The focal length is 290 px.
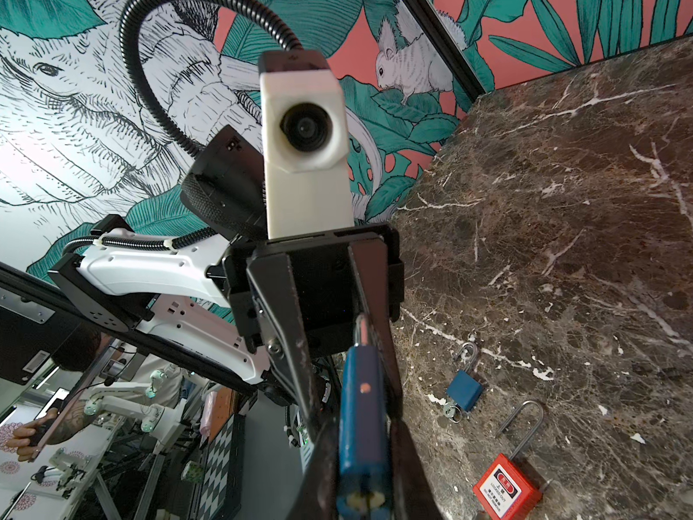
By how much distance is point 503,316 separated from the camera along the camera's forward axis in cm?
37.0

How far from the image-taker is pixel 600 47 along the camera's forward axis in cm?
50.0

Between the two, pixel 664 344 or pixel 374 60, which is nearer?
pixel 664 344

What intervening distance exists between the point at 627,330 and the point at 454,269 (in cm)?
24.6

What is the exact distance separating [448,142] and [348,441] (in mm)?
816

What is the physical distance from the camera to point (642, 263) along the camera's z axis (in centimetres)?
28.1

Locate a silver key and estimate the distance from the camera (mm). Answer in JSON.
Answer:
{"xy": [451, 411], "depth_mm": 350}

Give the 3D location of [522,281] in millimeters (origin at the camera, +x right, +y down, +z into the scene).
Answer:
(235, 27, 377)

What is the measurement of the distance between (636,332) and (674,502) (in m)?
0.123

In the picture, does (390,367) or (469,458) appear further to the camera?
(469,458)

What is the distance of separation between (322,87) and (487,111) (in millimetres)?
722

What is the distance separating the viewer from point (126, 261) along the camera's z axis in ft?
1.070

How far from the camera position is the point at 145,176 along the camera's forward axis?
0.676 metres

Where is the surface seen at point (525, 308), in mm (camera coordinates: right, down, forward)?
(225, 58, 352)

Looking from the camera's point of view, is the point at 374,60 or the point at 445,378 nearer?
the point at 445,378

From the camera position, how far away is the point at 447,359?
0.402 m

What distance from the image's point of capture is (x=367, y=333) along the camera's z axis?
0.109 meters

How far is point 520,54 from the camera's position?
62.4cm
